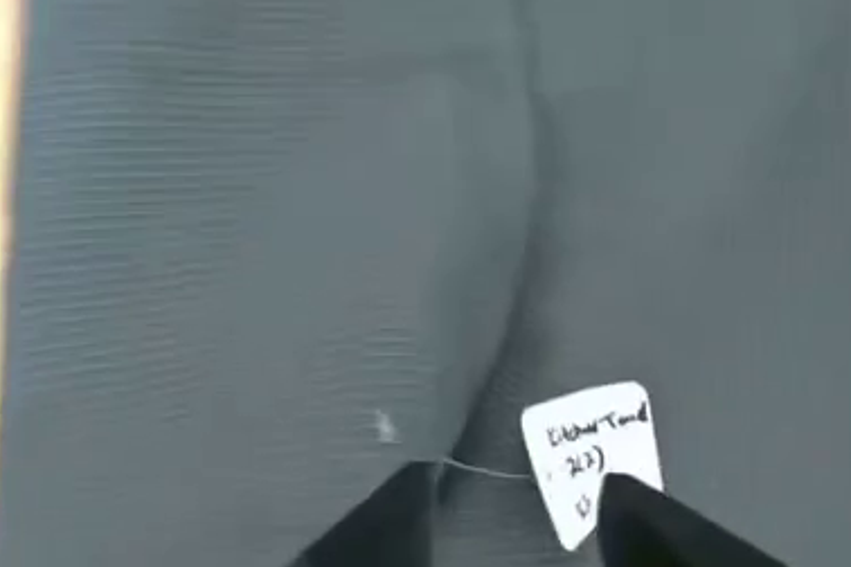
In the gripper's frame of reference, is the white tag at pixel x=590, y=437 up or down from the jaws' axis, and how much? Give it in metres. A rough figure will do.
down by 0.03
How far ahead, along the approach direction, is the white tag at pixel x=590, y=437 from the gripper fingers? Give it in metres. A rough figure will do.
0.09
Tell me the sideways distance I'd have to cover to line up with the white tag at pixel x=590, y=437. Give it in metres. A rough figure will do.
right by 0.03
